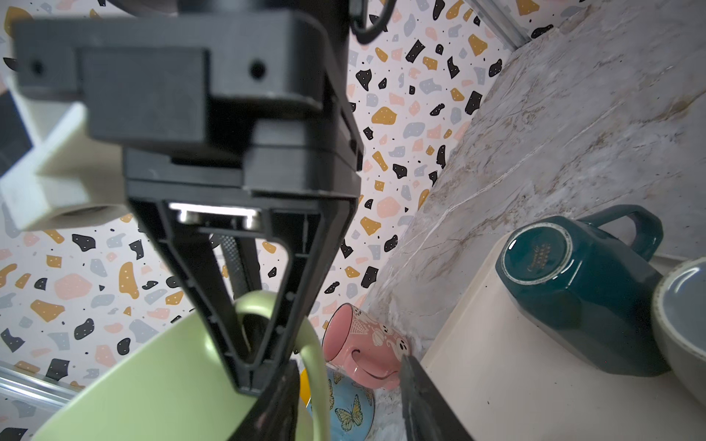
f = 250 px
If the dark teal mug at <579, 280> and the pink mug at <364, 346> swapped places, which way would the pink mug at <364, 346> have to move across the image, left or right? Right
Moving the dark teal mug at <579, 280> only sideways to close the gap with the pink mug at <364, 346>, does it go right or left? Left
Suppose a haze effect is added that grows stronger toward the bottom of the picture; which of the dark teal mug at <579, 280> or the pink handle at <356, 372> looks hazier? The pink handle
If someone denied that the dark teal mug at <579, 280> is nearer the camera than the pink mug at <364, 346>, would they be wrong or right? Wrong
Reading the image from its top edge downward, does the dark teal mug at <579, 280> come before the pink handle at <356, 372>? Yes
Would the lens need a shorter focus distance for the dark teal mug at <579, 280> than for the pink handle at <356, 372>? Yes
